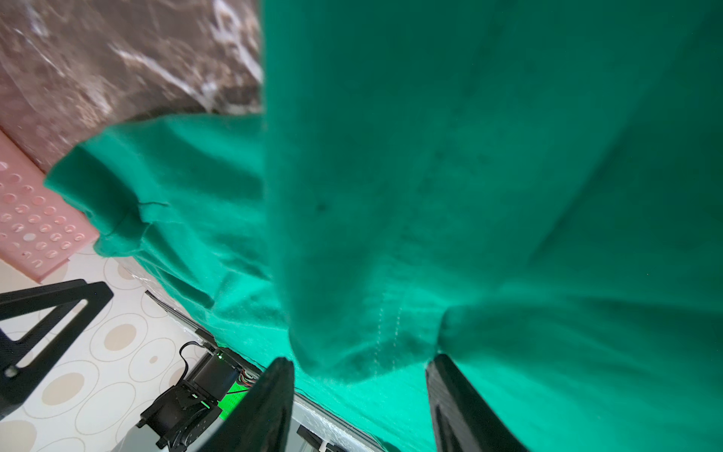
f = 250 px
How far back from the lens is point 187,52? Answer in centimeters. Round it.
7 cm

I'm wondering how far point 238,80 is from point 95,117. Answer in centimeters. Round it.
12 cm

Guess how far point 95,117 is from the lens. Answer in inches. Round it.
5 in

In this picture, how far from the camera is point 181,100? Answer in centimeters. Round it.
9 cm

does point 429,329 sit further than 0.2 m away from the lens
no

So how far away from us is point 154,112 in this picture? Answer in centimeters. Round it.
10 cm

